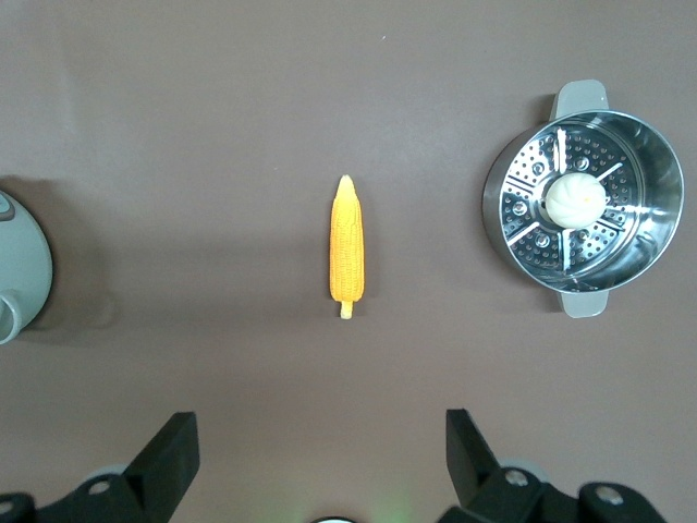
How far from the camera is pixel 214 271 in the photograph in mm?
641

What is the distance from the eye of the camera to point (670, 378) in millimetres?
658

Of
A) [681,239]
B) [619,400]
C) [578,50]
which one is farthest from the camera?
[619,400]

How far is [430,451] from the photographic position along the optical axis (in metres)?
0.688

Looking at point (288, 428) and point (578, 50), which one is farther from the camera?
point (288, 428)

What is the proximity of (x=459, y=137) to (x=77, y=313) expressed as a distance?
25.21 inches

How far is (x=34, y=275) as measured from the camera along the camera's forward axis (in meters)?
0.588

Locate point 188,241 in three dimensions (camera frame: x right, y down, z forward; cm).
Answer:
(-24.4, -3.3, 63.3)

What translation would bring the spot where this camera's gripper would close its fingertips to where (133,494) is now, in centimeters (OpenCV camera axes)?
(-4.5, -0.1, -5.7)

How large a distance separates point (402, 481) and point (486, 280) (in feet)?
1.190

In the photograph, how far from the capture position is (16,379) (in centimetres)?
68.0

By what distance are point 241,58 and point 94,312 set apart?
446 mm

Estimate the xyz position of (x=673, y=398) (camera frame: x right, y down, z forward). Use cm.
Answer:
(51.2, 21.4, 66.3)

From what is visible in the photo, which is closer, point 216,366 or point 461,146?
point 461,146

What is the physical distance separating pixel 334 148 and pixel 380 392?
38.3 centimetres

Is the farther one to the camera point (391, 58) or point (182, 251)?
point (182, 251)

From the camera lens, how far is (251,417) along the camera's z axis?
2.243ft

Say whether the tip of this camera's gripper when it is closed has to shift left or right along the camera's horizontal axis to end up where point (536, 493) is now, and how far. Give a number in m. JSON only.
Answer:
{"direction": "right", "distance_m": 0.054}

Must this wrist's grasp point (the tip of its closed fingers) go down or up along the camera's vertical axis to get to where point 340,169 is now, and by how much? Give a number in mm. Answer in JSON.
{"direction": "up", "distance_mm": 195}

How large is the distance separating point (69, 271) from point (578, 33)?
2.684ft

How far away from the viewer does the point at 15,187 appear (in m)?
0.622

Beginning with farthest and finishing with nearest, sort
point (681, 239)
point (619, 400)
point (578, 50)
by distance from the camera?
1. point (619, 400)
2. point (681, 239)
3. point (578, 50)

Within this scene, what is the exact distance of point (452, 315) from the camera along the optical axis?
64.7cm

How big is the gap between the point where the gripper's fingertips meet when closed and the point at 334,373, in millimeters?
517

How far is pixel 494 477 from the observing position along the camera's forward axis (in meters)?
0.107

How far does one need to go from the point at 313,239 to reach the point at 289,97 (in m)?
0.204

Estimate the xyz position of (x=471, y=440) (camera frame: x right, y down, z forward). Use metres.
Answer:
(0.035, 0.052, 0.123)
